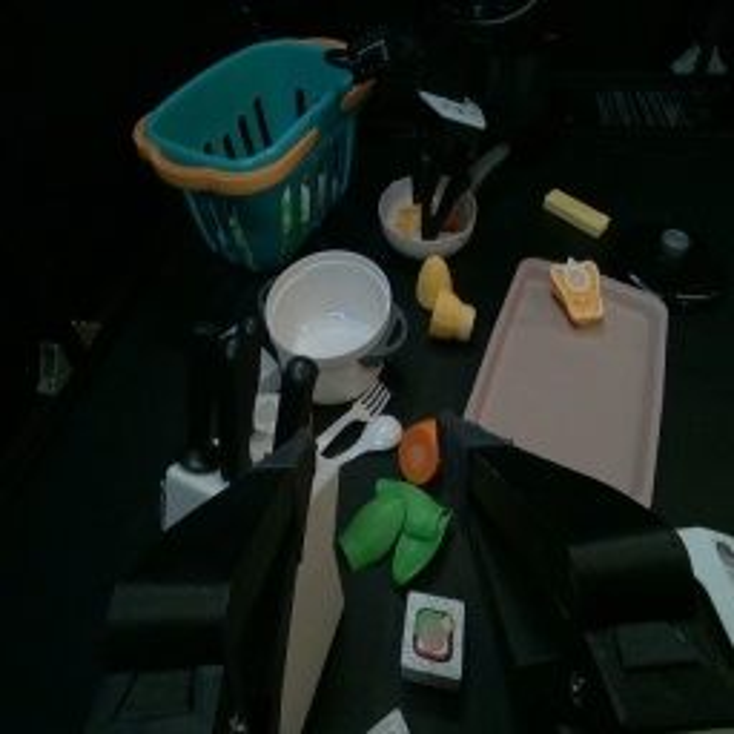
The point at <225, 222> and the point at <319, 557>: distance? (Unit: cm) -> 34.0 cm
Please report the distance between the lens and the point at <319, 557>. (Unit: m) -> 0.251 m
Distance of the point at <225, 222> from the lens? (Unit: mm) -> 492 mm
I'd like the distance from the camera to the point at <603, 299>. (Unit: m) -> 0.463 m
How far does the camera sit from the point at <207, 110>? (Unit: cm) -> 56.2 cm
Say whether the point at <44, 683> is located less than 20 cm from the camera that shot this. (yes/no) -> No
